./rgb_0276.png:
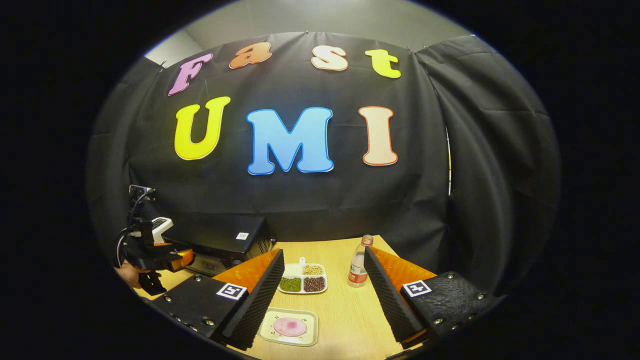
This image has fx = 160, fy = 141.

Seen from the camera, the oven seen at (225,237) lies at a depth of 385 millimetres.
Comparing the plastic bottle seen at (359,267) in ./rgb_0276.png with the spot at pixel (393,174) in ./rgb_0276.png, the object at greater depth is the spot at pixel (393,174) in ./rgb_0276.png.
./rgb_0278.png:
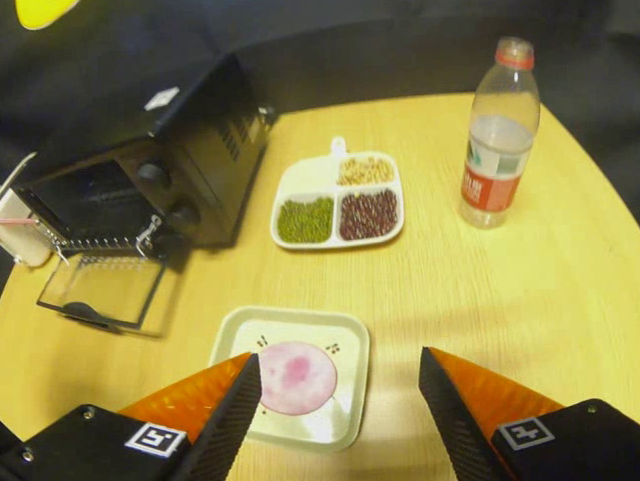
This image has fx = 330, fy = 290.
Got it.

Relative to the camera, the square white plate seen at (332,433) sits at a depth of 230 millimetres.
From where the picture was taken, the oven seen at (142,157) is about 272 millimetres away.
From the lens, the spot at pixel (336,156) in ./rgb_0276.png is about 633 millimetres away.
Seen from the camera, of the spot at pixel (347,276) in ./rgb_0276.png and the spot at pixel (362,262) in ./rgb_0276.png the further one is the spot at pixel (347,276) in ./rgb_0276.png.
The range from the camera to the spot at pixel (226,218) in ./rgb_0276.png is 509 millimetres.
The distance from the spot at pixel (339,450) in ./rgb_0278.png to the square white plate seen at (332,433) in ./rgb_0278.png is 20 millimetres.
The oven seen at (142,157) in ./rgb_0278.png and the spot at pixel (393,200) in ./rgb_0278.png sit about 284 millimetres from each other.
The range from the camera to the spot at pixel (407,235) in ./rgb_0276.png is 689 millimetres.
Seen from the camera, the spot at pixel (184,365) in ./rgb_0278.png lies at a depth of 307 millimetres.
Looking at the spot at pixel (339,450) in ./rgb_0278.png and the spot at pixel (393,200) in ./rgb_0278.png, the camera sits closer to the spot at pixel (339,450) in ./rgb_0278.png.
